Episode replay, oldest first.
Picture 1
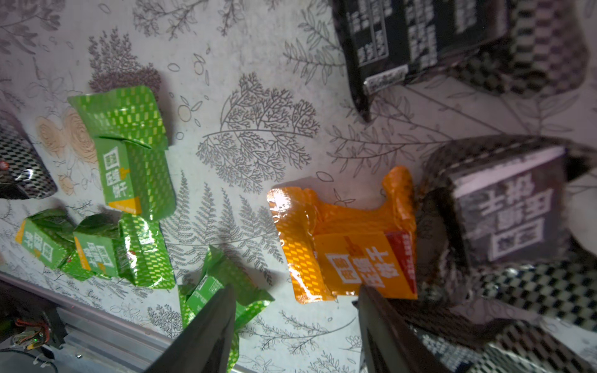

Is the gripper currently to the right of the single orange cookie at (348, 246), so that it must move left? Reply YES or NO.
NO
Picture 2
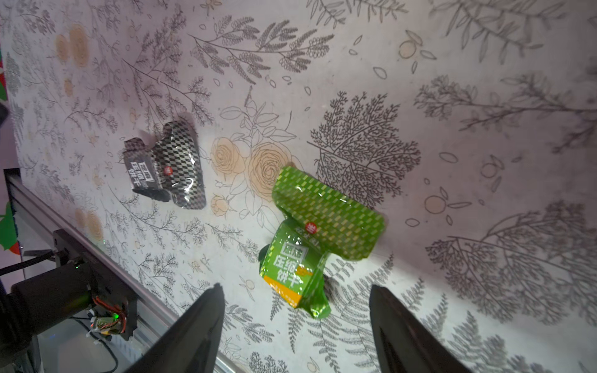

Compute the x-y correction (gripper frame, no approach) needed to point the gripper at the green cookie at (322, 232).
I'd say 0.016 meters right and 0.008 meters up.
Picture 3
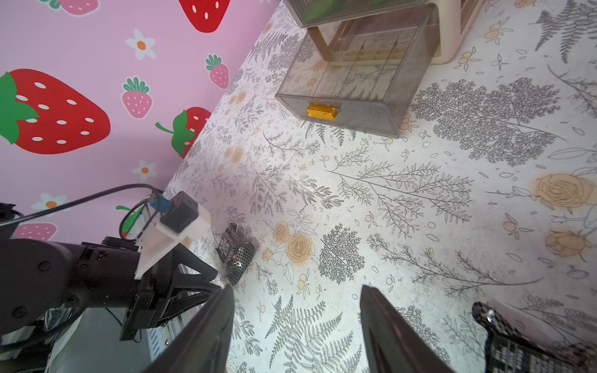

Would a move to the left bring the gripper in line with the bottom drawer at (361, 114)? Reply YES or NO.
NO
